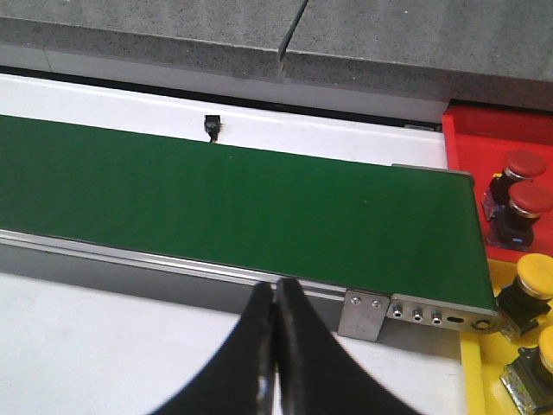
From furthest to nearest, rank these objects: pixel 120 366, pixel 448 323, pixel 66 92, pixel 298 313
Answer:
pixel 66 92, pixel 120 366, pixel 448 323, pixel 298 313

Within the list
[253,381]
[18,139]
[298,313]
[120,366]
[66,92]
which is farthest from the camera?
[66,92]

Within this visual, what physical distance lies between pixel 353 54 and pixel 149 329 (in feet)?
1.30

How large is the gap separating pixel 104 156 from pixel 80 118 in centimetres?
20.5

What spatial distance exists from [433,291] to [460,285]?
0.02 meters

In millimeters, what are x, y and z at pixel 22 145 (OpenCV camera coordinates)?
(-258, -53, 441)

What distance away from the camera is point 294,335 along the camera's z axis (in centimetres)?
8.4

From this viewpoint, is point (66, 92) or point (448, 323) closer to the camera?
point (448, 323)

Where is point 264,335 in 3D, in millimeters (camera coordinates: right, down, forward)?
(-2, 27, 85)

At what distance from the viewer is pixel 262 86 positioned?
1.960ft

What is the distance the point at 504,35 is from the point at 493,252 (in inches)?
13.57

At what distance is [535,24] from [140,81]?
574 millimetres

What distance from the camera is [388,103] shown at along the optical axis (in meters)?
0.57

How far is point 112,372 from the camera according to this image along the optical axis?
0.35 metres

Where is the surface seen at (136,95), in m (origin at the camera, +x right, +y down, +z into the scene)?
(-0.205, -0.152, 0.636)

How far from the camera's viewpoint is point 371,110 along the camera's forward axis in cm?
58.8

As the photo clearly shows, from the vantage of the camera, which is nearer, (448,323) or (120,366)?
(448,323)

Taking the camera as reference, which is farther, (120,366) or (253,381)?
(120,366)

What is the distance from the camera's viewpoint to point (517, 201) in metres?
0.38

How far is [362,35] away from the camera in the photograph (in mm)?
571

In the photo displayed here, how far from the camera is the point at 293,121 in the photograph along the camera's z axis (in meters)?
0.59

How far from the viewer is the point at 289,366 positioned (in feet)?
0.27

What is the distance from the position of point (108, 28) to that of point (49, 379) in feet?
1.44
